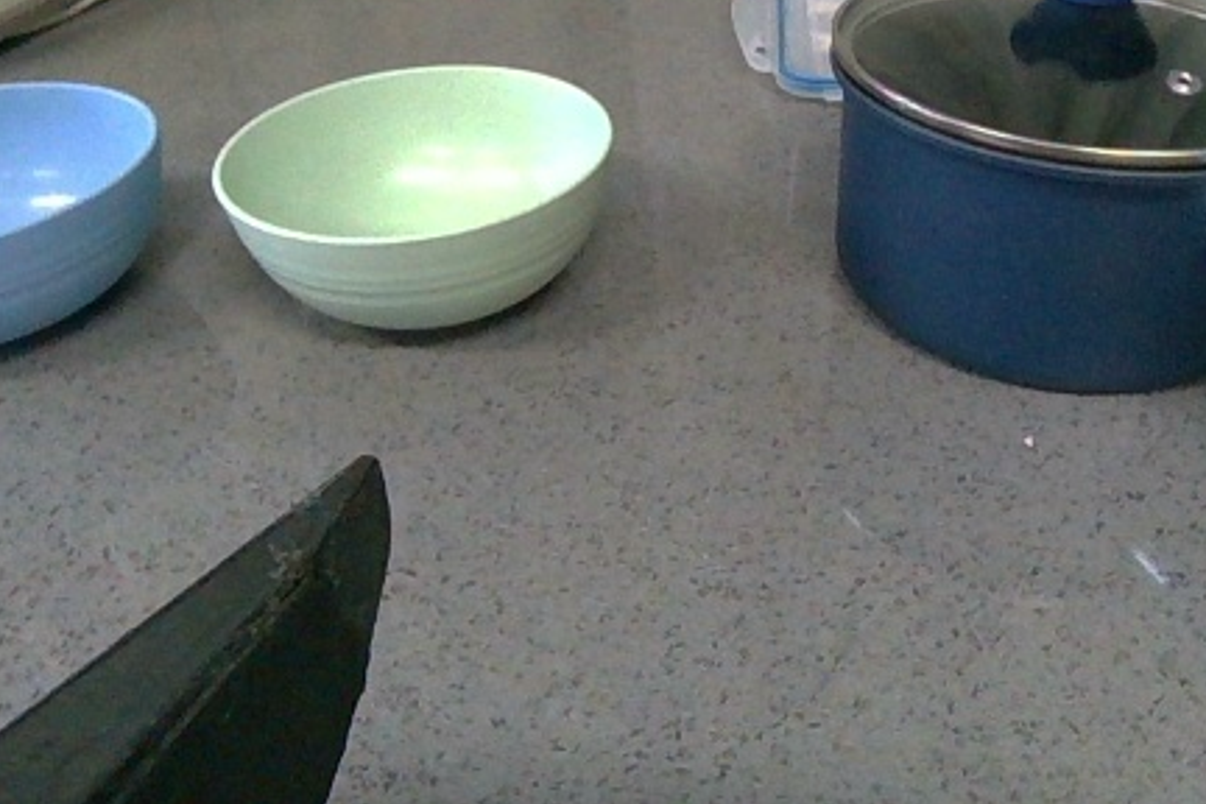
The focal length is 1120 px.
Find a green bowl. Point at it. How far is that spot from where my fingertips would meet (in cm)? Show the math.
Where the fingertips would meet: pixel (820, 489), depth ~ 10.0 cm
Green bowl: pixel (417, 196), depth ~ 42.7 cm
Ahead = object depth - fingertip depth = 42.7 - 10.0 = 32.7 cm
Right of the fingertips ~ -12.9 cm
Down from the fingertips ~ -3.9 cm
Total distance = sqrt(ahead**2 + right**2 + down**2) = sqrt(32.7**2 + (-12.9)**2 + (-3.9)**2) = 35.4 cm
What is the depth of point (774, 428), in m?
0.336
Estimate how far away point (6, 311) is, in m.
0.344
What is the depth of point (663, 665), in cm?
26.3
